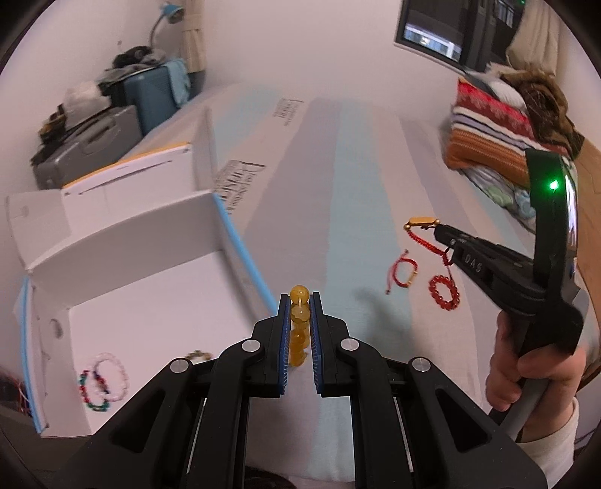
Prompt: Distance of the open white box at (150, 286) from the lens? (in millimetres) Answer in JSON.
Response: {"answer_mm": 307}

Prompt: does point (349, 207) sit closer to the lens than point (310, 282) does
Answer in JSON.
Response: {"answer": false}

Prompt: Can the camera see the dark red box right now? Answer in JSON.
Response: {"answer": false}

